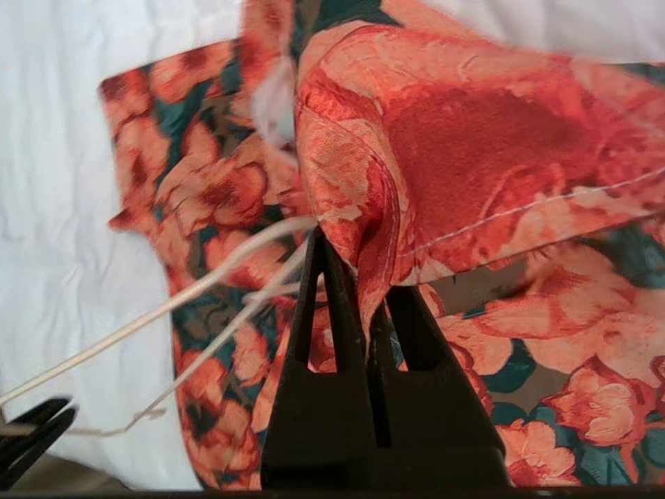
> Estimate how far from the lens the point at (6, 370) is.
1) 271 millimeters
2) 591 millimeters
2
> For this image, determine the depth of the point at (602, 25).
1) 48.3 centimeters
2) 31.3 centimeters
2
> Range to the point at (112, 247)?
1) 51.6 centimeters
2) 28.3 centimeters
1
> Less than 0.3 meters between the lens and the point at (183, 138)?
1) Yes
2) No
2
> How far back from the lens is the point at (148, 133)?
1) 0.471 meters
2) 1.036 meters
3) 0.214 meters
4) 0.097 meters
1
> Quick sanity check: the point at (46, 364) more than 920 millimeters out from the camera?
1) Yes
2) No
2
